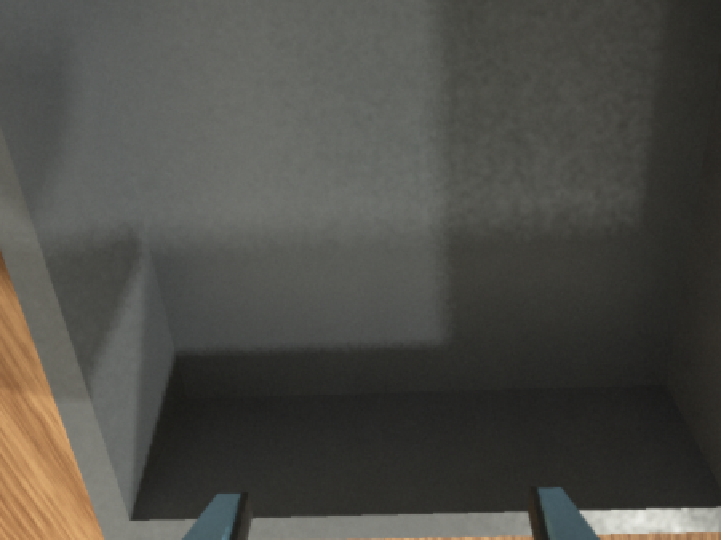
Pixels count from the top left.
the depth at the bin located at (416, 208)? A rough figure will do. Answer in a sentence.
Along the camera's viewing axis, the bin located at (416, 208) is 0.18 m out.
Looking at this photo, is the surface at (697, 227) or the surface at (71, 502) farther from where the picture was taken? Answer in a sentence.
Between the surface at (71, 502) and the surface at (697, 227), the one that lies farther from the camera is the surface at (71, 502).
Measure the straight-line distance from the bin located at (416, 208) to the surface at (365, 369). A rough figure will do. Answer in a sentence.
The estimated distance from the surface at (365, 369) to the bin located at (416, 208) is 0.05 m.
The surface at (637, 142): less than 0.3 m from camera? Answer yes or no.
Yes.
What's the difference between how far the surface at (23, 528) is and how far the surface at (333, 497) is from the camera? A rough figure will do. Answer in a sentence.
Behind the surface at (333, 497), at a greater camera distance, sits the surface at (23, 528), by 0.08 m.
